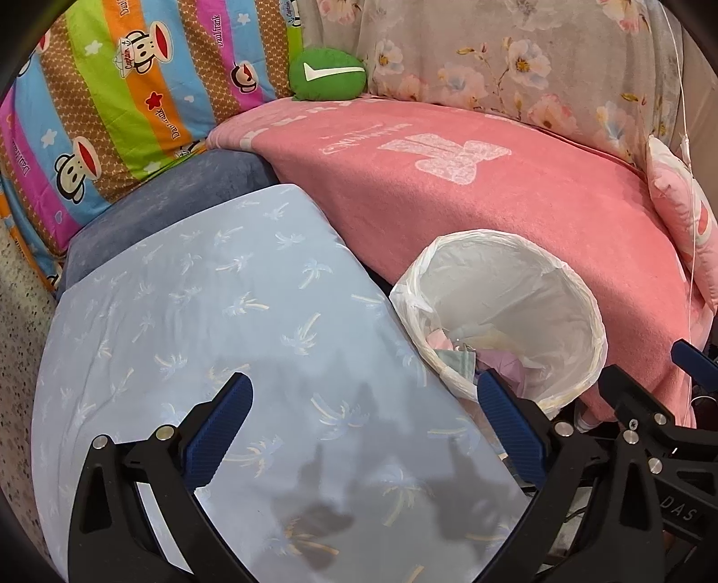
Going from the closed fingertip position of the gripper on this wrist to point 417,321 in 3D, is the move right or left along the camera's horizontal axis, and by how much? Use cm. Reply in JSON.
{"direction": "right", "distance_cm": 5.0}

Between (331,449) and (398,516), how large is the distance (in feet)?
0.26

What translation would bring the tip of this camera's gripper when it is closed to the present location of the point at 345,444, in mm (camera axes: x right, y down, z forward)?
(-16, 88, 70)

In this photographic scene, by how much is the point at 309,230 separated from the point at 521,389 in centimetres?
39.4

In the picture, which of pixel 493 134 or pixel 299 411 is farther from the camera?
pixel 493 134

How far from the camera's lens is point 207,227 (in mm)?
430

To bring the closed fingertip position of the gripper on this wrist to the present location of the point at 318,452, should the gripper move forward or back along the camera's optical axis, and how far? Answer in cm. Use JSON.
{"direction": "forward", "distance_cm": 6.5}

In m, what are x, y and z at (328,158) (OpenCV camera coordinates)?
(-0.075, -0.274, 0.511)

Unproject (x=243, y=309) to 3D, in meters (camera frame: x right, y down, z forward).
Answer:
(-0.142, 0.019, 0.300)

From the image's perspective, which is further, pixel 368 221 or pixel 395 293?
pixel 368 221

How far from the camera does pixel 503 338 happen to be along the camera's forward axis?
422 millimetres

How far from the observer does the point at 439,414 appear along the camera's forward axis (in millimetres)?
212

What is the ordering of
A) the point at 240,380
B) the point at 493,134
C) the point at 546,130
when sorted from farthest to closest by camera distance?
1. the point at 546,130
2. the point at 493,134
3. the point at 240,380

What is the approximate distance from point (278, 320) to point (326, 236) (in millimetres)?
152

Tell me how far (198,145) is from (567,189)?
121.2 cm

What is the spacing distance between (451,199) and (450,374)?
0.27 metres

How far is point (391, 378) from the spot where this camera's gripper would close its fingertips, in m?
0.12

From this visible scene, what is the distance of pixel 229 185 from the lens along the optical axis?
2.209ft

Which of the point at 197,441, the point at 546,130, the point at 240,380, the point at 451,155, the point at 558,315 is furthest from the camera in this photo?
the point at 546,130

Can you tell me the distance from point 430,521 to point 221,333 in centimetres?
27.7

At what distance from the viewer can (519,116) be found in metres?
0.70

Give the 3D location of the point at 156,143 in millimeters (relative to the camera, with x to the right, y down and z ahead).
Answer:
(-746, -536, 662)

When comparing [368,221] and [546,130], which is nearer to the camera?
[368,221]

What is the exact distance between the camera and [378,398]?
0.743 feet

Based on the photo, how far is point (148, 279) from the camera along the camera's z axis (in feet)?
1.14

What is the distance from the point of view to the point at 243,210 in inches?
17.97

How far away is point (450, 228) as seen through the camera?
40.3cm
